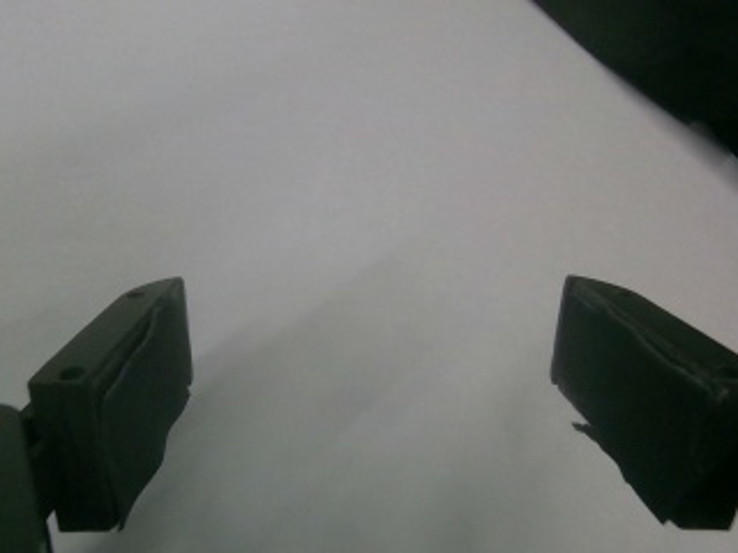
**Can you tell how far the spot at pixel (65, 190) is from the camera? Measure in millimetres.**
About 129 millimetres

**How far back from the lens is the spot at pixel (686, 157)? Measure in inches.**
About 9.0 inches

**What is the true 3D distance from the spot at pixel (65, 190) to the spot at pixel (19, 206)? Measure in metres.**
About 0.012 metres

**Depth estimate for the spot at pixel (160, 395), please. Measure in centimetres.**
About 7.8 centimetres

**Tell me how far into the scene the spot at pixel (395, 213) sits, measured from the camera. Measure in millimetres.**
About 163 millimetres

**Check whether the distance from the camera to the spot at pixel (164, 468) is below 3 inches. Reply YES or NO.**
NO

